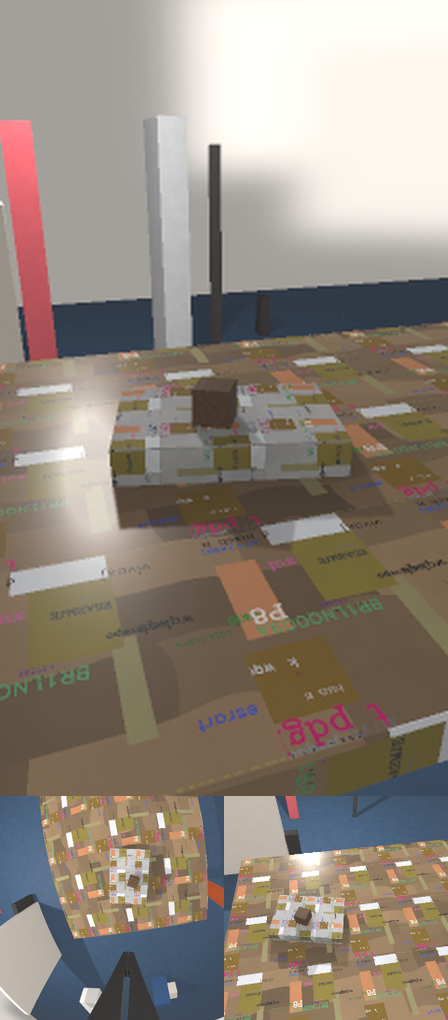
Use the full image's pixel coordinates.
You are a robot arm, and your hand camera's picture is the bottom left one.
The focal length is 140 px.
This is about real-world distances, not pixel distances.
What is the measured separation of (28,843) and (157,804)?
153.7cm

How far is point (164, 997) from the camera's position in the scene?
4.652 ft

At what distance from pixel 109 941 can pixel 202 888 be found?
1.353 meters

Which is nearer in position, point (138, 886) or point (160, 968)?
point (138, 886)

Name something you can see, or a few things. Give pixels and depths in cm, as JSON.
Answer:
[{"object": "book", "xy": [122, 872], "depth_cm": 42.7}, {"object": "cube", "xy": [133, 881], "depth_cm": 40.2}]

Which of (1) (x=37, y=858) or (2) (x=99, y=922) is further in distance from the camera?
(1) (x=37, y=858)

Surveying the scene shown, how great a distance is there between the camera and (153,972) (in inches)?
69.29

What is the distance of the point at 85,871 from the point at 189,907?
39.6cm

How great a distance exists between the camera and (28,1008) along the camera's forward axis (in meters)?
1.015

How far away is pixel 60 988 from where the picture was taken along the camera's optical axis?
2.290m

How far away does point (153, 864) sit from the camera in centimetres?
42.8

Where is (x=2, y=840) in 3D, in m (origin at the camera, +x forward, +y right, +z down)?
(1.368, -1.496, -0.851)

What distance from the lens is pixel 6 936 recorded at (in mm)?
1052

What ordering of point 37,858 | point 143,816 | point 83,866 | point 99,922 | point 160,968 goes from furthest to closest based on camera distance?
1. point 160,968
2. point 37,858
3. point 99,922
4. point 83,866
5. point 143,816

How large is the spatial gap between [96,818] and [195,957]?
1.903 meters

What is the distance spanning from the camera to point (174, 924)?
0.498 meters

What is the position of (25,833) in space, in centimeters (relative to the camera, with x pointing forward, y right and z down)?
(129.8, -104.9, -83.5)

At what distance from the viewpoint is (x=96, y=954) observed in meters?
1.765
